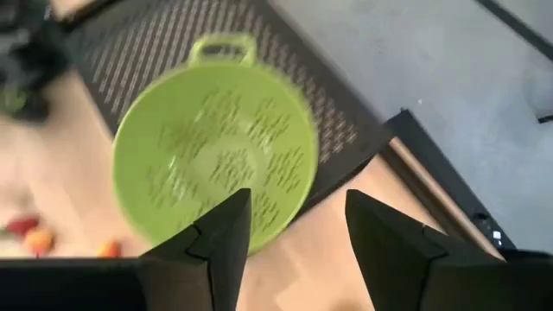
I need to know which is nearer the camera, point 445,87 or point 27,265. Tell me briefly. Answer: Point 27,265, I think.
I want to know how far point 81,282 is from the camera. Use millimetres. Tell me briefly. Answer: About 34 mm from the camera.
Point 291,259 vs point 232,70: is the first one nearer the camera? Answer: No
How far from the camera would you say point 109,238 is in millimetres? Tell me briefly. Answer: Looks like 417 mm.
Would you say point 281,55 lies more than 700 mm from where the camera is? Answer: No
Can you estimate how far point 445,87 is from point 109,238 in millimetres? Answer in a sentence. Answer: It's about 1434 mm.
